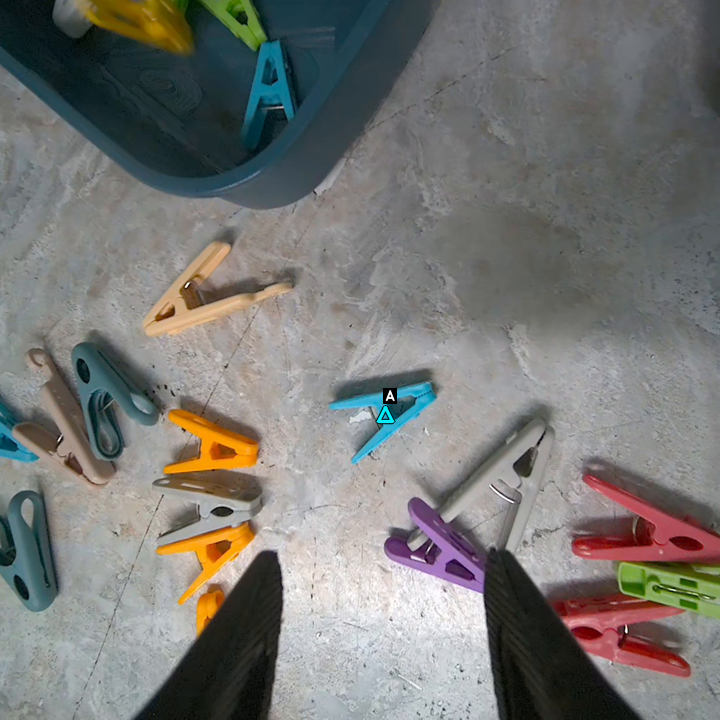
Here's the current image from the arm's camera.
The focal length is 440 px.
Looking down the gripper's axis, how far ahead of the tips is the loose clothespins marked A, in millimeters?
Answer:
Approximately 97 millimeters
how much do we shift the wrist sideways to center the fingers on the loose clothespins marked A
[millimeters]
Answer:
6 millimeters right
